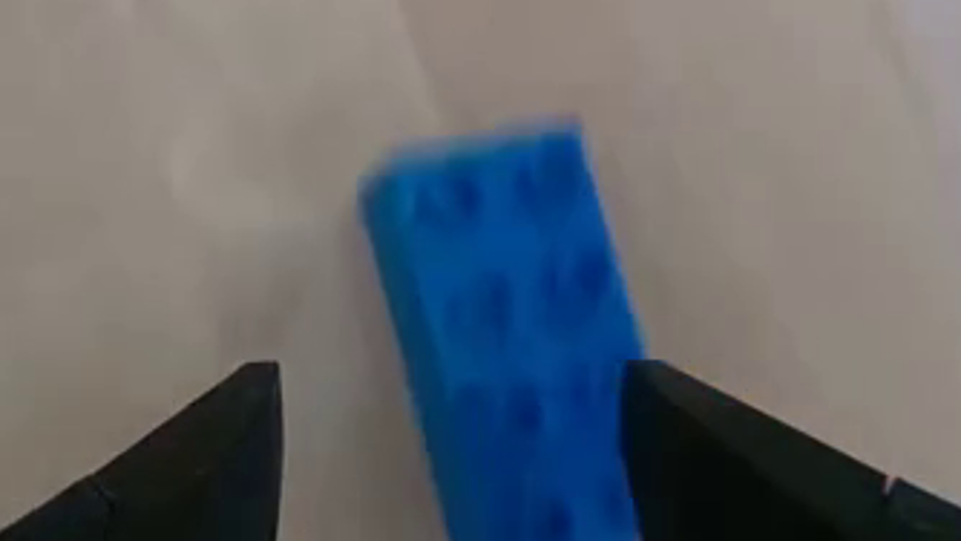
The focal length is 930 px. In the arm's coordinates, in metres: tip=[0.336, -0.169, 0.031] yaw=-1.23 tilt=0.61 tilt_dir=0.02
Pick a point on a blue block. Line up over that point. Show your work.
Blue block: at (507, 349)
Where the gripper would land: (378, 405)
Error right in the picture: about 0.014 m
Error up in the picture: about 0.008 m
Picture right, in the arm's axes = (cos(yaw), sin(yaw)) = (cos(-1.23), sin(-1.23)) = (0.334, -0.942)
Picture up, in the arm's axes = (-sin(yaw), cos(yaw)) = (0.942, 0.334)
Move = error right * picture right + error up * picture up = 0.014 * (0.334, -0.942) + 0.008 * (0.942, 0.334) = (0.012, -0.011) m
New position = tip + move = (0.336, -0.169) + (0.012, -0.011) = (0.348, -0.180) m
Length of the move = sqrt(0.012^2 + (-0.011)^2) = 0.016 m
Lined up to begin with (within 0.02 m)? 0.016 < 0.02, so yes
